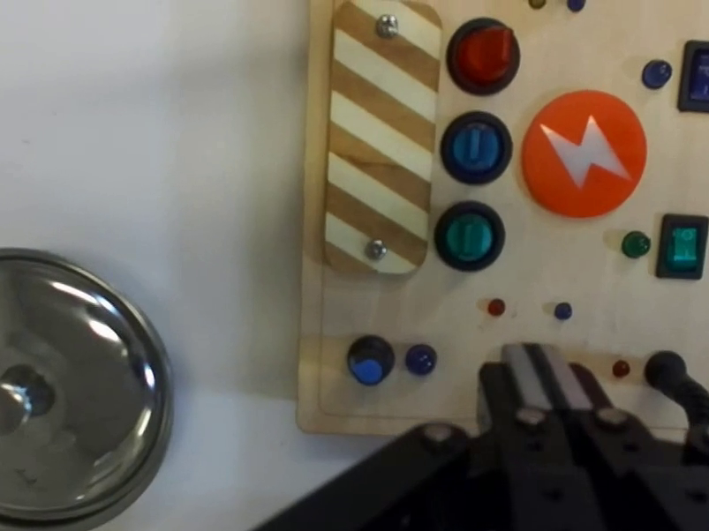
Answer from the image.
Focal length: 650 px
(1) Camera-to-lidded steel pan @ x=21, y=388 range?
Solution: 0.21 m
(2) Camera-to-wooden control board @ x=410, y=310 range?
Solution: 0.21 m
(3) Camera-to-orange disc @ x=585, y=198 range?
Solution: 0.21 m
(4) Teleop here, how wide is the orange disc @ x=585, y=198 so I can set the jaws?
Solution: 0.04 m
